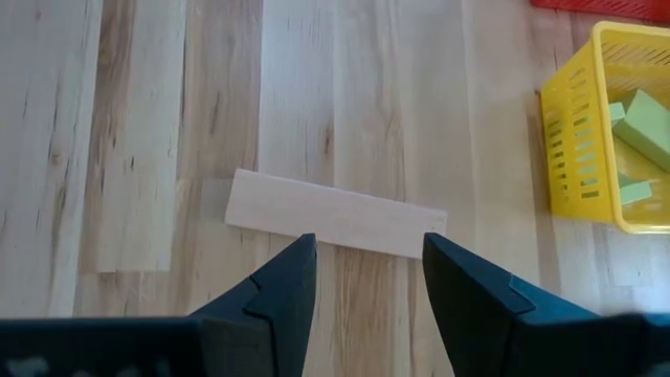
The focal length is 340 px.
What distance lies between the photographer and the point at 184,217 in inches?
7.23

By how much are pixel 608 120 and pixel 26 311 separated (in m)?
0.308

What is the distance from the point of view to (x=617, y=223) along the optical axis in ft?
0.552

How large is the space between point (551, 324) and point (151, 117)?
203 mm

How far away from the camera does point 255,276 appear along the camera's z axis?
74 mm

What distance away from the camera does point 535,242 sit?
0.727ft

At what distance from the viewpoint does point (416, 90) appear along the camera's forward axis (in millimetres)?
221

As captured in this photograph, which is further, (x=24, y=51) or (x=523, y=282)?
(x=24, y=51)

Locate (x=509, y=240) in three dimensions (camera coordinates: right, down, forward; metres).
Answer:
(0.109, 0.032, 0.218)

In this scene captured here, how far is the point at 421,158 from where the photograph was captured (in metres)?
0.215

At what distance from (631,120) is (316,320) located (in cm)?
24.4

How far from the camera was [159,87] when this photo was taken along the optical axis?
19.0cm

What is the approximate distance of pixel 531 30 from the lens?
9.64 inches

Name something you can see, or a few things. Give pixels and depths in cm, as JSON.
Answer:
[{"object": "pale wood bar", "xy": [335, 221], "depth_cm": 18.9}]

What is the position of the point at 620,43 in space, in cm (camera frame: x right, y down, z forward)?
(16.2, -8.5, 19.4)

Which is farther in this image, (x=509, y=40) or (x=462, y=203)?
(x=509, y=40)

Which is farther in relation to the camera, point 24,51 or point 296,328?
point 24,51

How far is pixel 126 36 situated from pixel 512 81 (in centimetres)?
24.7
